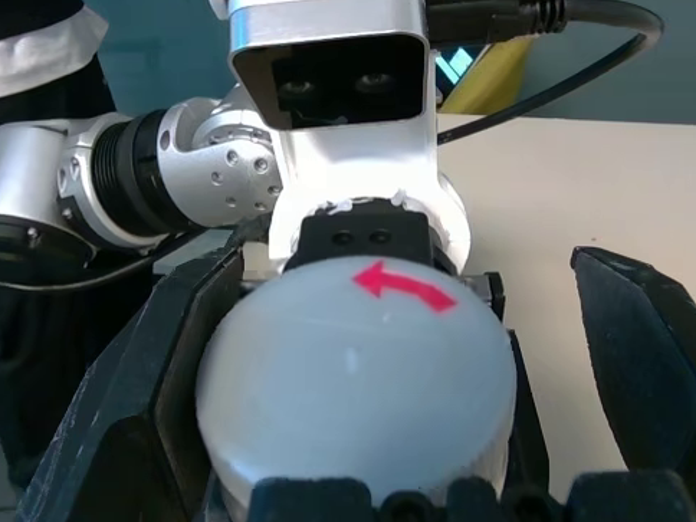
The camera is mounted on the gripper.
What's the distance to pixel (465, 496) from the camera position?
6.2 centimetres.

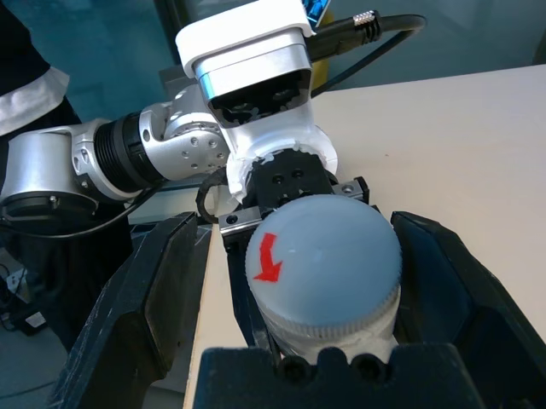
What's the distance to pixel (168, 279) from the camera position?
9.3 centimetres.

